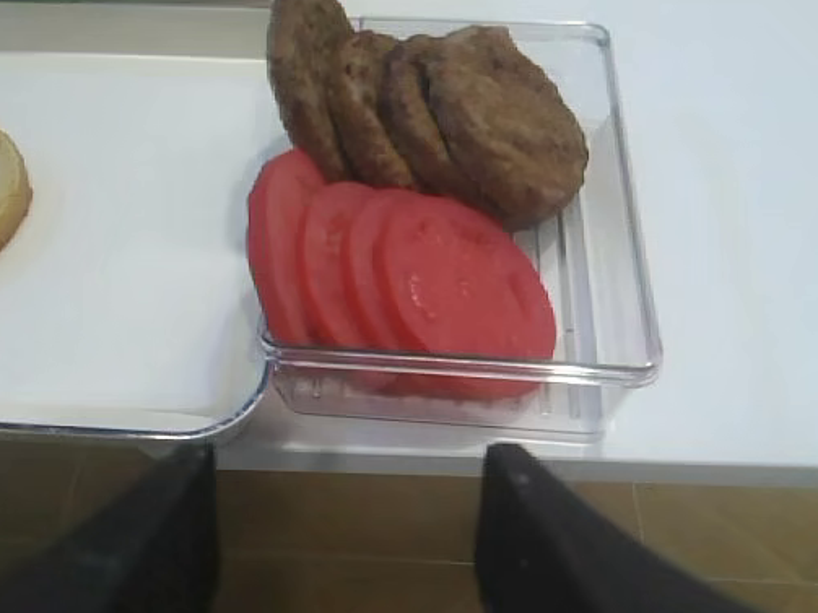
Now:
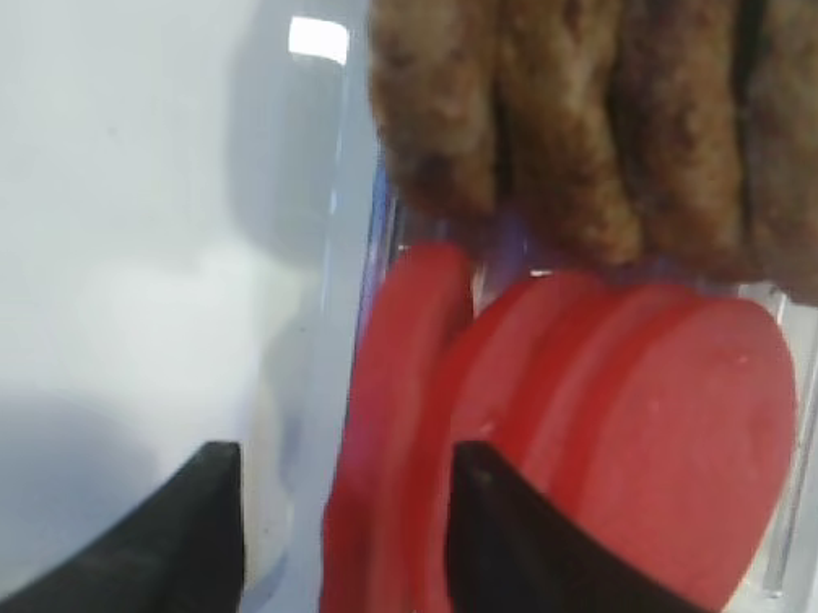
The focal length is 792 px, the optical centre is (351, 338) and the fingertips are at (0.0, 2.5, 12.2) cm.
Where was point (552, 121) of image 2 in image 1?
[349, 107]
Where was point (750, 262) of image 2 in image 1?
[462, 174]
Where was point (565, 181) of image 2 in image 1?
[360, 132]
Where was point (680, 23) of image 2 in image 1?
[394, 76]
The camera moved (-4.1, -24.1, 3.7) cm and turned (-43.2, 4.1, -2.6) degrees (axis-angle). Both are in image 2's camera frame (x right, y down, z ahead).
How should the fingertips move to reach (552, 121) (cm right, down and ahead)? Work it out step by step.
Same point in image 1: (349, 107)
Lens distortion: small
Without the rotation = (349, 107) rotated by (43.2, -4.1, 2.6) degrees = (304, -1010)
Parallax in y = -1010 - 121 = -1131 px
Pixels from centre = -1010 - 338 = -1348 px
Depth = (focal length × move down - pixels from centre × move ahead) / parallax = (792 × (-24.1) - (-1348) × 3.7) / (-1131) = (-19087.2 - (-4987.6)) / (-1131) = -14099.6 / (-1131) = 12.5 cm
Right of the camera = (x - centre x) × depth / focal length = (552 - 351) × 12.5 / 792 = 3.2 cm
Down from the camera = (y - centre y) × depth / focal length = (121 - 338) × 12.5 / 792 = -3.4 cm
From the fingertips = (right, down, depth) - fingertips = (3.2, -3.4, 12.5) - (0.0, 2.5, 12.2) = (3.2, -5.9, 0.3) cm
Between the fingers? no
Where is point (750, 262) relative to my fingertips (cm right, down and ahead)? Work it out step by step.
Same point in image 1: (462, 174)
Lens distortion: small
Without the rotation = (462, 174) rotated by (43.2, -4.1, 2.6) degrees = (490, -769)
Parallax in y = -769 - 262 = -1031 px
Pixels from centre = -769 - 338 = -1107 px
Depth = (focal length × move down - pixels from centre × move ahead) / parallax = (792 × (-24.1) - (-1107) × 3.7) / (-1031) = (-19087.2 - (-4095.9)) / (-1031) = -14991.3 / (-1031) = 14.5 cm
Right of the camera = (x - centre x) × depth / focal length = (750 - 351) × 14.5 / 792 = 7.3 cm
Down from the camera = (y - centre y) × depth / focal length = (262 - 338) × 14.5 / 792 = -1.4 cm
From the fingertips = (right, down, depth) - fingertips = (7.3, -1.4, 14.5) - (0.0, 2.5, 12.2) = (7.3, -3.9, 2.3) cm
Between the fingers? no
